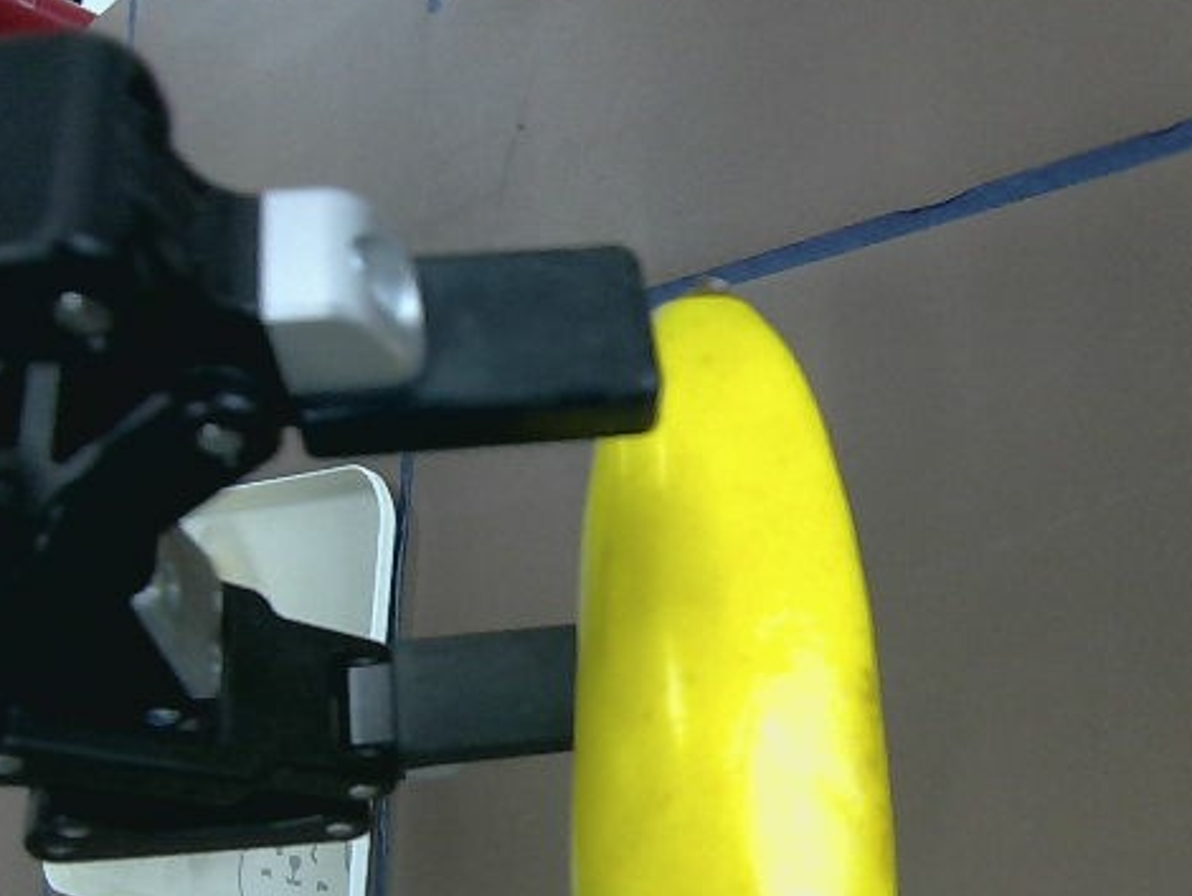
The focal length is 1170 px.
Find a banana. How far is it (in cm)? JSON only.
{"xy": [731, 859], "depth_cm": 12.3}
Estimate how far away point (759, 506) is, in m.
0.141
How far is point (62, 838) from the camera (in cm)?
20.8
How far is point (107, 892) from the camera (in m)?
0.776
